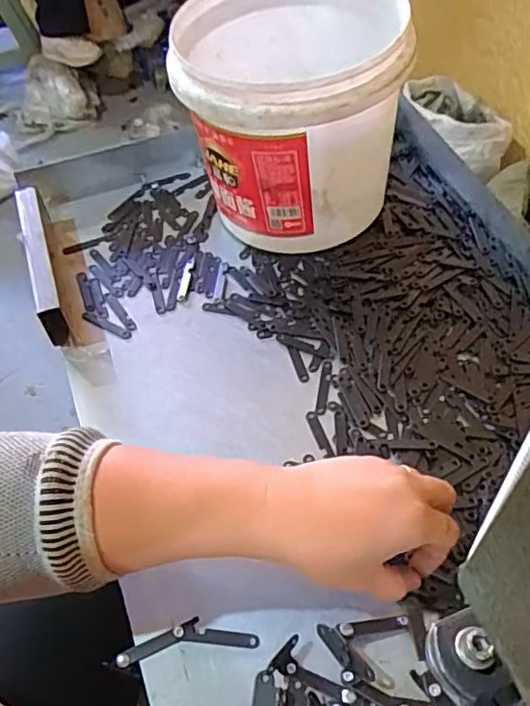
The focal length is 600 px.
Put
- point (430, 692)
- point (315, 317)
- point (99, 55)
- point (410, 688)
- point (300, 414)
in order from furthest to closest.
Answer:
point (99, 55) → point (315, 317) → point (300, 414) → point (410, 688) → point (430, 692)

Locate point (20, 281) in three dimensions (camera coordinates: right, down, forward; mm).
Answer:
(-665, -179, 1709)

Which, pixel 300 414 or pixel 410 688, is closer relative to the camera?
pixel 410 688

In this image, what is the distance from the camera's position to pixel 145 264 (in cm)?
57.3

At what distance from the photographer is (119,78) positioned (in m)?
2.42

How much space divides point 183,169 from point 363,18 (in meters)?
0.22

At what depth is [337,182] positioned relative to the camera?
509 millimetres

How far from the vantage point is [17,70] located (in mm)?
2274

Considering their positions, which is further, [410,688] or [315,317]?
[315,317]

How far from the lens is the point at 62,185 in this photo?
638 millimetres

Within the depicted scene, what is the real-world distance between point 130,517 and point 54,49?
2.33 meters

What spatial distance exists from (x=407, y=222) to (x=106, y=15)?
2.29m

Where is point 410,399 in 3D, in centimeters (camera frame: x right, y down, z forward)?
(11.1, 3.8, 45.1)

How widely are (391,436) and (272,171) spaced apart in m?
0.23

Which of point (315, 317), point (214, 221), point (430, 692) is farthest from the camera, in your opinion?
point (214, 221)

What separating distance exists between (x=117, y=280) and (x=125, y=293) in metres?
0.02

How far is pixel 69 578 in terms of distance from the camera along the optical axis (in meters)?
0.31

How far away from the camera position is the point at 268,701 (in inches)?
12.56

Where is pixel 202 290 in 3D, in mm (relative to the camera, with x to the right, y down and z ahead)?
(-54, -51, 551)

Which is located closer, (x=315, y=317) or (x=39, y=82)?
(x=315, y=317)

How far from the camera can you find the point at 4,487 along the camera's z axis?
29.7 centimetres

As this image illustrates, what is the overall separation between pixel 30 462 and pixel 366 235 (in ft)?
1.23

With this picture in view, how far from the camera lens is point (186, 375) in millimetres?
487
